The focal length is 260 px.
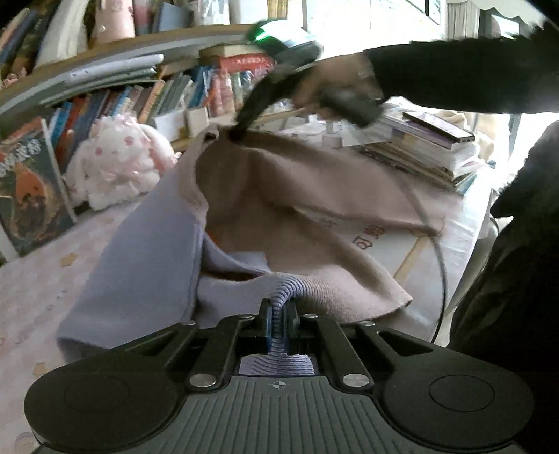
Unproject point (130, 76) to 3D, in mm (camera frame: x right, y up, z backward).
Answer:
(-320, 351, -407)

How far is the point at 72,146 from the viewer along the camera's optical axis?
41.0cm

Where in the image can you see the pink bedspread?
(42, 279)

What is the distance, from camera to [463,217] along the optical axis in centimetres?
37.9

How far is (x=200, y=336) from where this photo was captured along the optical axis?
3.42 inches

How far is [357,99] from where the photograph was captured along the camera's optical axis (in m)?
0.23

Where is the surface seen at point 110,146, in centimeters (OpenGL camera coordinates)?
(-30.9, 17.3, -38.1)

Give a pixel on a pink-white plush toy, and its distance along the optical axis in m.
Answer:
(118, 161), 0.401 m

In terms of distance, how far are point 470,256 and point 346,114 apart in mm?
268

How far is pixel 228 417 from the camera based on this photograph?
1.82 inches

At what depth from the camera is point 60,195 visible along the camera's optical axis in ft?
1.16

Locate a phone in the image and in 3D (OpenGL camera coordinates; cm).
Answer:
[440, 126], at (31.2, 22.3, -40.4)

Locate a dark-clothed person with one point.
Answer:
(506,279)

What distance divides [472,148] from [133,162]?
2.192 feet

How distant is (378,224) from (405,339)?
1.007ft

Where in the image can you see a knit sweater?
[279, 195]

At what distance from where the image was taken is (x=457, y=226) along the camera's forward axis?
36.2 centimetres

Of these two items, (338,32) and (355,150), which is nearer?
(355,150)

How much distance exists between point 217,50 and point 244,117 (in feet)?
1.72

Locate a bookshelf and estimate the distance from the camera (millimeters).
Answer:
(139, 91), 492 millimeters

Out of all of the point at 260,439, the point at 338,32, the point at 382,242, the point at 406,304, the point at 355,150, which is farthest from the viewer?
the point at 338,32

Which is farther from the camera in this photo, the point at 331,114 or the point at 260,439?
the point at 331,114

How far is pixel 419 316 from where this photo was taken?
0.24 meters
